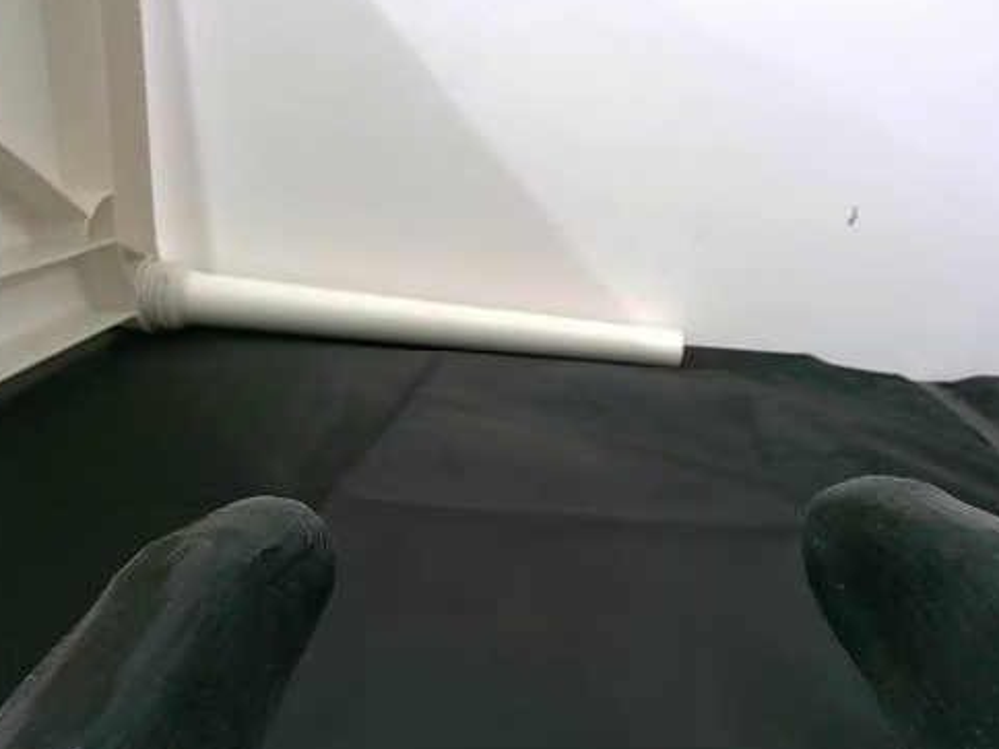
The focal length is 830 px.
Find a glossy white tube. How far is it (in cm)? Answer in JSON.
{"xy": [174, 296], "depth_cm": 59.7}
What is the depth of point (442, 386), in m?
0.509
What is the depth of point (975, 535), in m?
0.077
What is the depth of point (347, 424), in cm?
44.7
